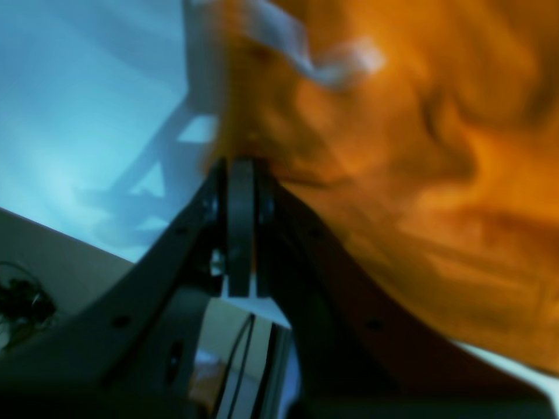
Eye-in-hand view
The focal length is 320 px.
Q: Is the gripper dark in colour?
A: Yes, the gripper is black or very dark.
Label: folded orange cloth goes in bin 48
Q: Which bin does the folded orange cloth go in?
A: Bin 48
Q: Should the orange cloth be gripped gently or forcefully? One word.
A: Gently
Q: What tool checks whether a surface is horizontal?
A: A spirit level
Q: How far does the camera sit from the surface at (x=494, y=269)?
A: Approx. 13.6 cm.
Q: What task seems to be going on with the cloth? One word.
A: Folding
